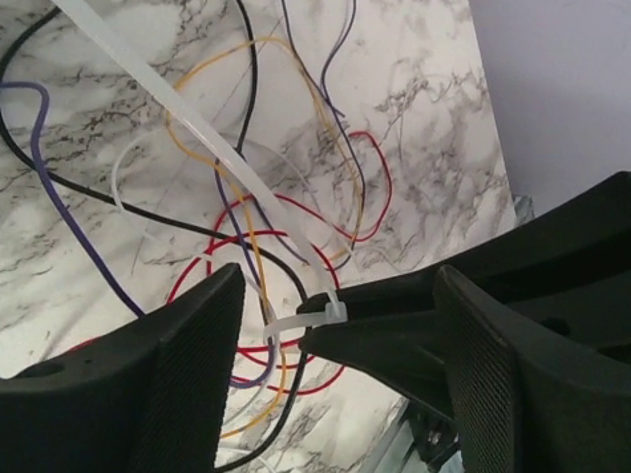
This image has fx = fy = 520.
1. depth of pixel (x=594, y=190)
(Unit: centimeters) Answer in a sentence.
In this image, the depth of pixel (x=594, y=190) is roughly 17.0 cm.
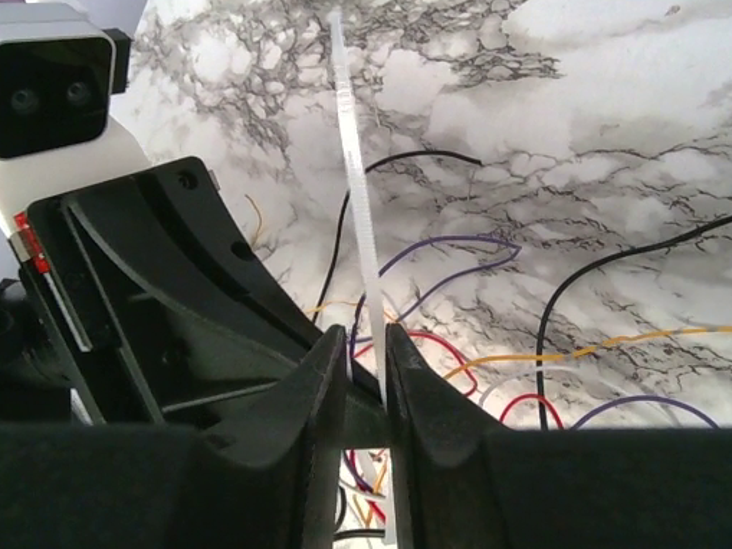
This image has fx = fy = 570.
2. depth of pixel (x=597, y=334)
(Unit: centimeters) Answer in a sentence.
In this image, the depth of pixel (x=597, y=334) is roughly 24.9 cm.
